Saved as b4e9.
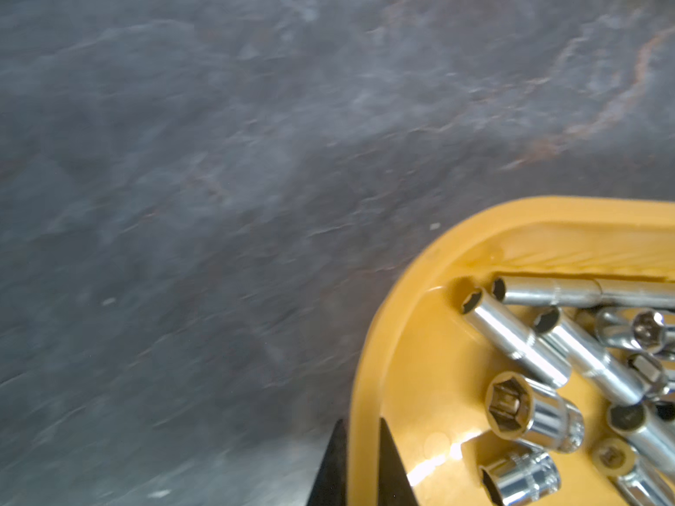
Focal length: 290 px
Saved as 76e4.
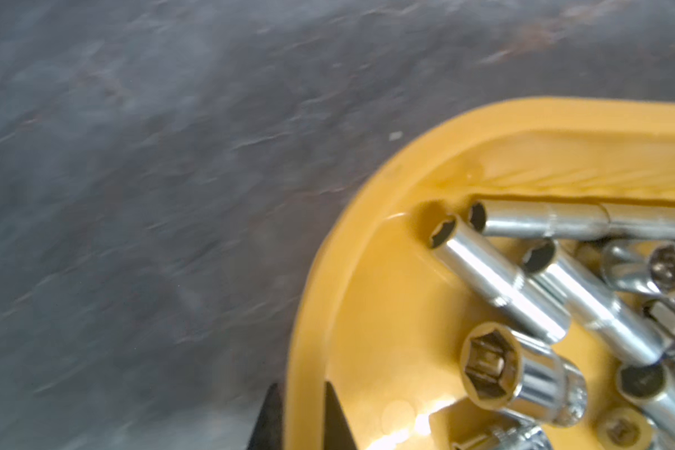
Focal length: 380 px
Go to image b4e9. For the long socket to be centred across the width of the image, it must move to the left.
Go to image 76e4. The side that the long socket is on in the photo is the right.
